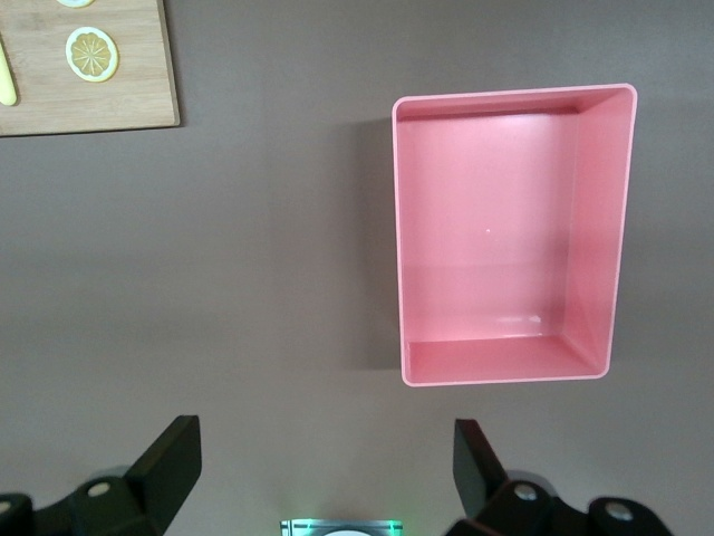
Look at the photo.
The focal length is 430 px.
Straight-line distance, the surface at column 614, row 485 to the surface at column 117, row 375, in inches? Around 30 inches
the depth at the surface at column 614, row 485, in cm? Around 66 centimeters
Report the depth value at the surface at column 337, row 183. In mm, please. Around 548 millimeters
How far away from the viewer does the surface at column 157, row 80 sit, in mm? Around 507 millimeters
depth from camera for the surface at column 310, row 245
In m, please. Around 0.57 meters
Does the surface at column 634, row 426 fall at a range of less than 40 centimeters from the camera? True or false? False
